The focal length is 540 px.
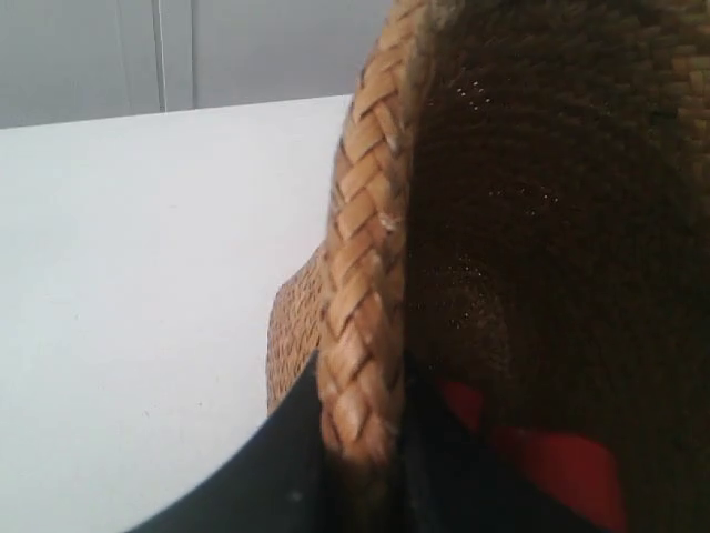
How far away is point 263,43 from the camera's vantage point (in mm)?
787

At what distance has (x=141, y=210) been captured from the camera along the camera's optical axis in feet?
1.81

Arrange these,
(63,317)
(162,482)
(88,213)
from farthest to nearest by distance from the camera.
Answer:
(88,213) → (63,317) → (162,482)

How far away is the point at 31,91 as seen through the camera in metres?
0.67

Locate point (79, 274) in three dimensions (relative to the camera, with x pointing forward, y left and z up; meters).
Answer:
(0.488, 0.242, -0.029)

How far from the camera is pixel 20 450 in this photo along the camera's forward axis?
386mm

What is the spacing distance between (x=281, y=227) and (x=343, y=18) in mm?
419

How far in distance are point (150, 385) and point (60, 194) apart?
0.23m

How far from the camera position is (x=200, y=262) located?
523mm

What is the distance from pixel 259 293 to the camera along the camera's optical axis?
513 millimetres

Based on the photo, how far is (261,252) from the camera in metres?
0.55

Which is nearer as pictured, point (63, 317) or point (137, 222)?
point (63, 317)

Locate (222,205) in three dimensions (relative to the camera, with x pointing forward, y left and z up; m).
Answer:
(0.578, 0.138, 0.038)

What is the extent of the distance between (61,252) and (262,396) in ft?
0.75

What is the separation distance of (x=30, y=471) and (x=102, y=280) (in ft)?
0.54

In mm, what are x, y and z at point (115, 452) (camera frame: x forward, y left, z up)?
(398, 171, -152)

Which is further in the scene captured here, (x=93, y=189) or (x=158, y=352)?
(x=93, y=189)

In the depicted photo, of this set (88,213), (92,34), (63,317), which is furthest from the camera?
(92,34)

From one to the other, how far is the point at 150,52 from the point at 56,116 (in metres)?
0.14

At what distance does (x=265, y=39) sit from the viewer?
78.7cm

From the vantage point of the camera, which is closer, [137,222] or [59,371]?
[59,371]

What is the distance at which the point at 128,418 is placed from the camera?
41.6 centimetres

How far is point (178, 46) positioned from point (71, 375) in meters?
0.47
